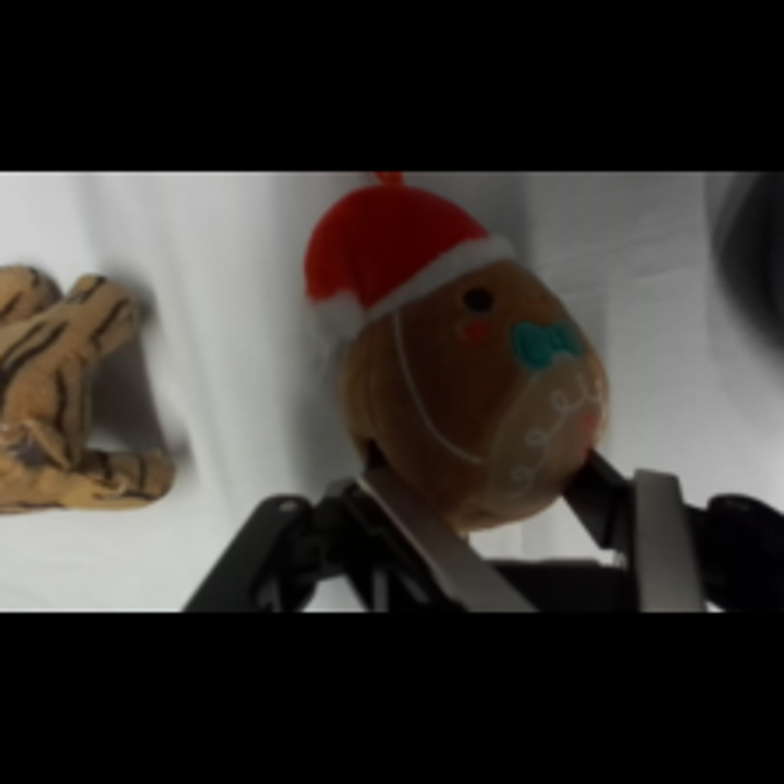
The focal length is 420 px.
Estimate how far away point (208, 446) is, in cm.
20.0
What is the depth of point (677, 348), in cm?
19.8
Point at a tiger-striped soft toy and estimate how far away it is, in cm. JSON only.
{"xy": [50, 348], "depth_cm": 13.9}
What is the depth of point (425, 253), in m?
0.126
